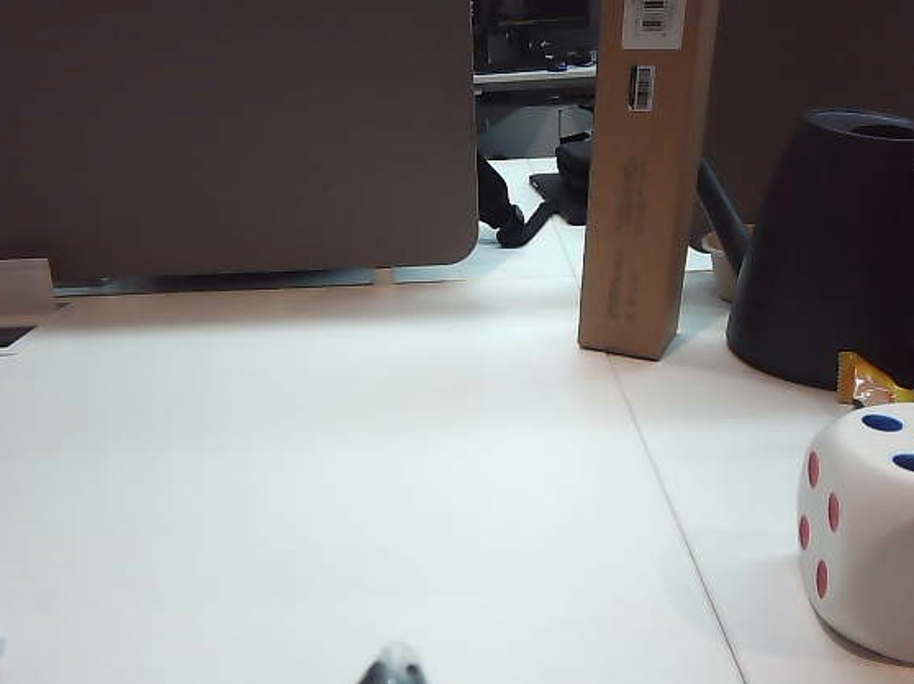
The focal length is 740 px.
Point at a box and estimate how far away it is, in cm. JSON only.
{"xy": [656, 41], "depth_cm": 48.9}
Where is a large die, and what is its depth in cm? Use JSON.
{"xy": [888, 483], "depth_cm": 28.6}
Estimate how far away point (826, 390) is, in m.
0.537
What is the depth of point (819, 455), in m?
0.331
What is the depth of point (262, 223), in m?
0.734
